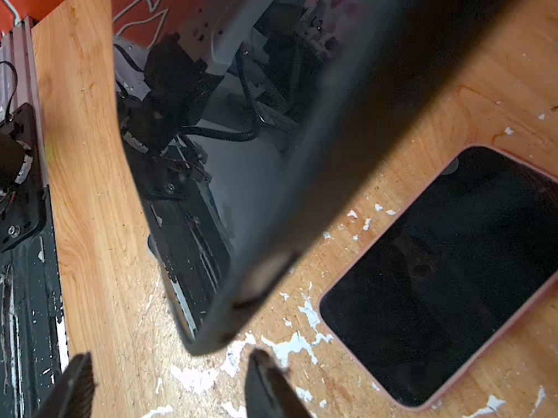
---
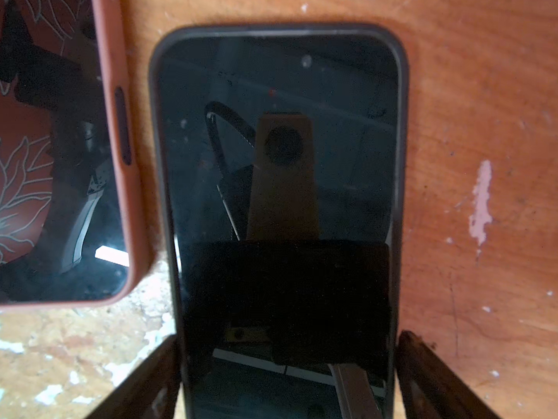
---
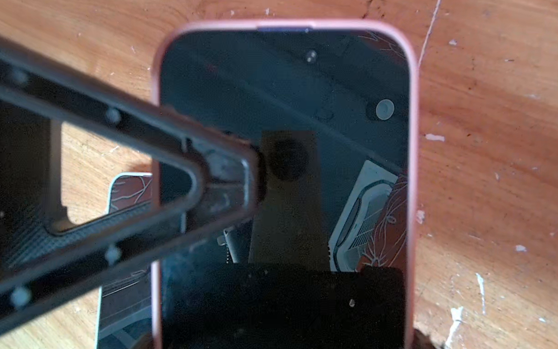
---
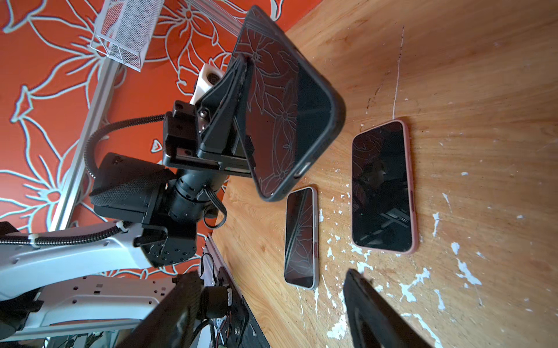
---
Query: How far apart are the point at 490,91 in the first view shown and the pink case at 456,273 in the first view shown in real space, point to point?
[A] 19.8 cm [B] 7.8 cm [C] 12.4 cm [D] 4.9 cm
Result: C
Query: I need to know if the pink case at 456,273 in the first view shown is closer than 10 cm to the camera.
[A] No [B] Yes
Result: A
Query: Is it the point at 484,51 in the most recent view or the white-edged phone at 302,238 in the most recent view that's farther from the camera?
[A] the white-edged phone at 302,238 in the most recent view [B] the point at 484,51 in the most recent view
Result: A
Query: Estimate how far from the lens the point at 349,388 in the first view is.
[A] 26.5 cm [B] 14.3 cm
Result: A
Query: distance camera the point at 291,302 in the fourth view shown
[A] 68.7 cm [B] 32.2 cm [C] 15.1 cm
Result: B
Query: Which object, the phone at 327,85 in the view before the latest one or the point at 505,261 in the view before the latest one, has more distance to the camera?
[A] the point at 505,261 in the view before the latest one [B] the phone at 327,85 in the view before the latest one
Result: A
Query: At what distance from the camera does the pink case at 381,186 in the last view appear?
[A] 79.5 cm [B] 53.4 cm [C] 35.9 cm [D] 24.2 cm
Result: D
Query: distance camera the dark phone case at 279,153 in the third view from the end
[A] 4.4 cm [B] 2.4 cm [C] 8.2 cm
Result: C
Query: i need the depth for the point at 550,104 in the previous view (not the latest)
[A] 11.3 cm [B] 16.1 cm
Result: B
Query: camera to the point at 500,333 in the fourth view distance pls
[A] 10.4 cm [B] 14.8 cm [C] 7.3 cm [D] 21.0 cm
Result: B
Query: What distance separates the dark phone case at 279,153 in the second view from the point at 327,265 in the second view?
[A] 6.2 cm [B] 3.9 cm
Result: B
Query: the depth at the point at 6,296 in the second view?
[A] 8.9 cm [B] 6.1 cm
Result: A
